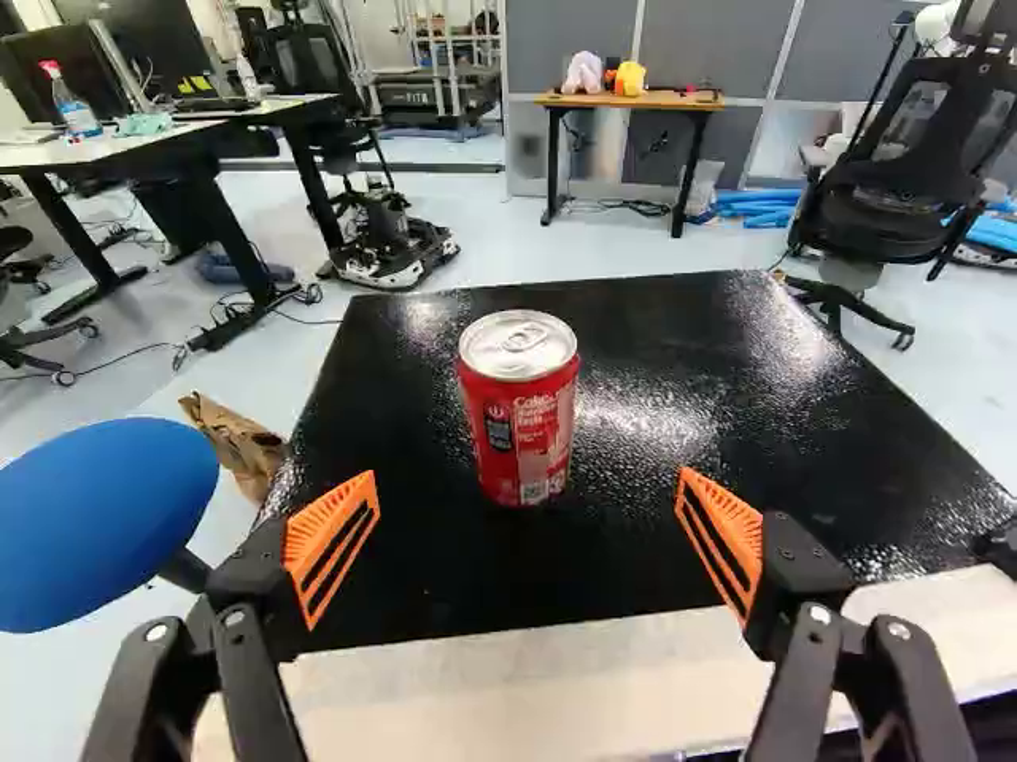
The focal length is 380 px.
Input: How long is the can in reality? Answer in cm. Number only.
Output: 11.3
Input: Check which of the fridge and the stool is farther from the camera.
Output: stool
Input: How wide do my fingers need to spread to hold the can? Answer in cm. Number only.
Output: 5.4
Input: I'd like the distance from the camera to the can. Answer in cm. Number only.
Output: 17.4
